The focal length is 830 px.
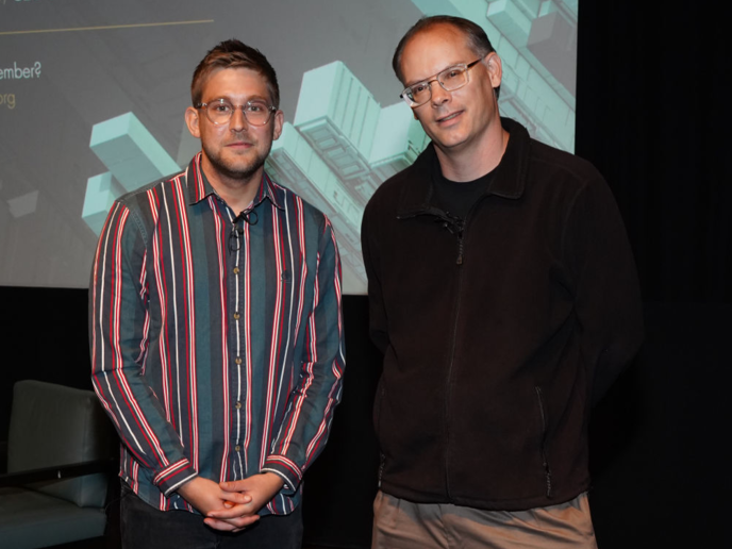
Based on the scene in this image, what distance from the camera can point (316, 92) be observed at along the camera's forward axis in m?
4.23

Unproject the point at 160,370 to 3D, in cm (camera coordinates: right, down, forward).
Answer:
(-48, 22, 193)

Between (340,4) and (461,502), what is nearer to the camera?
(461,502)

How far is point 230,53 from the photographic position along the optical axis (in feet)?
6.59

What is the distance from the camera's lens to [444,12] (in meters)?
4.02

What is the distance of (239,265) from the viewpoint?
6.59 feet

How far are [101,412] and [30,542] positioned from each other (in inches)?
21.5

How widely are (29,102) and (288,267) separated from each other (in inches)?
132

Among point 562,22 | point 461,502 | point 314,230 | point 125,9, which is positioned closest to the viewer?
point 461,502

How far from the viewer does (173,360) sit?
6.34 ft

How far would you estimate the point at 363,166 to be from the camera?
13.6 feet

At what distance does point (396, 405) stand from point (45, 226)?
3495mm

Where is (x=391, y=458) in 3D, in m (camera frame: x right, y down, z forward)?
(0.06, 0.41, 1.88)

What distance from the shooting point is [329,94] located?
421cm

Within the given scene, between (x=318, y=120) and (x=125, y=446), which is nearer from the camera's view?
(x=125, y=446)

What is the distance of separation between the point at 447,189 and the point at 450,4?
2.33 meters

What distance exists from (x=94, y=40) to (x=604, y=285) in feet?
12.1

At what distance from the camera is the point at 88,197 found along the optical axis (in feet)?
15.2

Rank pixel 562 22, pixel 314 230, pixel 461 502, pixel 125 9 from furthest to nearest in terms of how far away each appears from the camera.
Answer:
1. pixel 125 9
2. pixel 562 22
3. pixel 314 230
4. pixel 461 502

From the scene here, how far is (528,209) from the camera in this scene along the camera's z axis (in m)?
1.83

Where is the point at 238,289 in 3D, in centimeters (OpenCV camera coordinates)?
(-30, 4, 199)

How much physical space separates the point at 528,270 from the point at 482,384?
0.26 metres

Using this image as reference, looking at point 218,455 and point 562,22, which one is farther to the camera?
point 562,22
